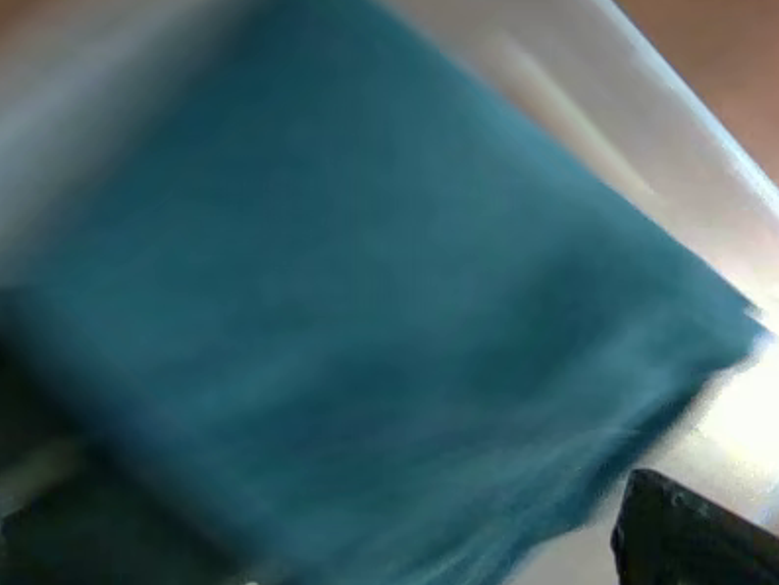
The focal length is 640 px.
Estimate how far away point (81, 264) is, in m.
0.223
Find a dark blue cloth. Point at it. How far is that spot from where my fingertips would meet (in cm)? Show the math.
Where the fingertips would meet: pixel (309, 508), depth: about 9.5 cm
Dark blue cloth: pixel (381, 336), depth: about 22.7 cm
Ahead = object depth - fingertip depth = 22.7 - 9.5 = 13.2 cm
Right of the fingertips: about 2.4 cm
Down from the fingertips: about -1.5 cm
Distance = sqrt(ahead^2 + right^2 + down^2) = sqrt(13.2^2 + 2.4^2 + (-1.5)^2) = 13.5 cm
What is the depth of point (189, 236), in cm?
23.2
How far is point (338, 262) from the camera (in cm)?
23.1
